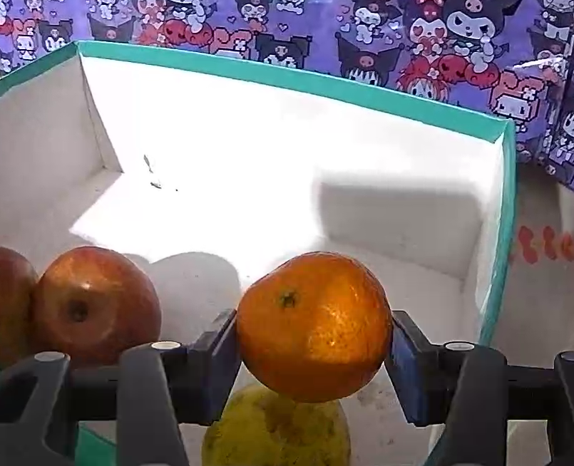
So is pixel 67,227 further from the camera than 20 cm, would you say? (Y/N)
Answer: Y
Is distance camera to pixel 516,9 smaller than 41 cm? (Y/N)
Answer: Y
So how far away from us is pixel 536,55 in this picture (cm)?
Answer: 30.3 cm
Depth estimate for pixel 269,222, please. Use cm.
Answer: 34.3 cm
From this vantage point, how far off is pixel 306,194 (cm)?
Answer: 32.0 cm
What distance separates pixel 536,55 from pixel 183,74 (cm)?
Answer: 22.4 cm
